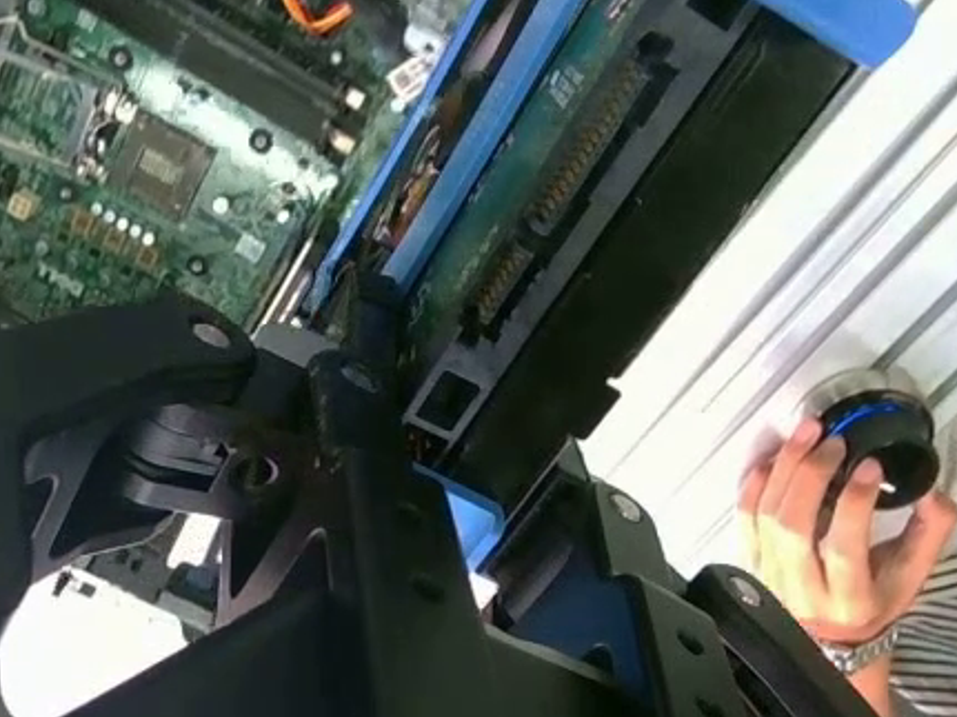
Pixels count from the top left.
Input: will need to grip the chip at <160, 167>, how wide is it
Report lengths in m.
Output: 0.043 m, roughly.
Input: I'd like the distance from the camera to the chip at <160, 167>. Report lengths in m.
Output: Roughly 0.437 m from the viewpoint.
